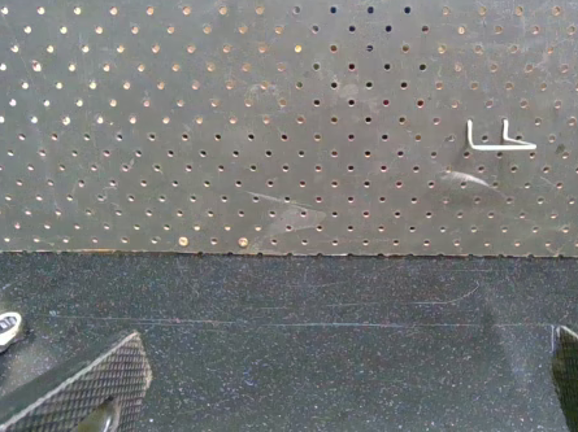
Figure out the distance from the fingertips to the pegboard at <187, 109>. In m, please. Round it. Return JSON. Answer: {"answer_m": 0.27}
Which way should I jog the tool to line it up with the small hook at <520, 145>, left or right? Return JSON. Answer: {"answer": "right"}
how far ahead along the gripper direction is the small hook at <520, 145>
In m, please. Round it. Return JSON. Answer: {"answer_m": 0.24}
